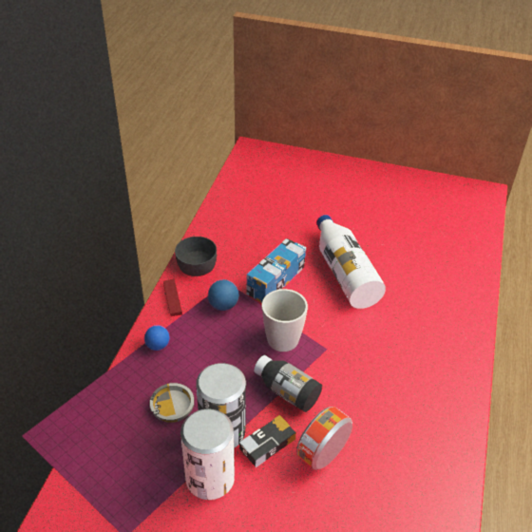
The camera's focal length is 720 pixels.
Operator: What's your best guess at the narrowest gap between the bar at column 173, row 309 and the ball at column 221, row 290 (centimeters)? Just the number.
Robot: 4.7
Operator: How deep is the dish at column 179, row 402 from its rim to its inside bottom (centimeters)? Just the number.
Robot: 1.0
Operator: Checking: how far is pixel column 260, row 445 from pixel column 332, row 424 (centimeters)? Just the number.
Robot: 11.6
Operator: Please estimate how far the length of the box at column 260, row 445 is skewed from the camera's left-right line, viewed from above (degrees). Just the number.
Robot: 39
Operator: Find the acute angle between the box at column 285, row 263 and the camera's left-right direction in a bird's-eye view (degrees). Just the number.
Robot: 53
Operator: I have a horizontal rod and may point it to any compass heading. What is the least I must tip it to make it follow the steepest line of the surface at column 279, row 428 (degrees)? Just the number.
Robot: 0
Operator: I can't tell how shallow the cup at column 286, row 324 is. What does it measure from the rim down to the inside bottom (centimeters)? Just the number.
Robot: 7.5
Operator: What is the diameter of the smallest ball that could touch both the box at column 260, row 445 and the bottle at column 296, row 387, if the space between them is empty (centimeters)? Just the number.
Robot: 2.7
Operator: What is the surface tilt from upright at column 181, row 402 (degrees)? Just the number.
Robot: 90
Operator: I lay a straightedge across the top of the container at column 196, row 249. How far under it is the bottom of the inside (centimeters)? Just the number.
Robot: 3.2
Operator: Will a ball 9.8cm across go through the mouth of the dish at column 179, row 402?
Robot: No
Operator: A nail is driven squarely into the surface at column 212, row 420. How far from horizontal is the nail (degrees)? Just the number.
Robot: 90
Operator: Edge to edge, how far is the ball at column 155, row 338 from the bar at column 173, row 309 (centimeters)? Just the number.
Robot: 4.7
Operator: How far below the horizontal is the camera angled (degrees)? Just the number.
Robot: 44
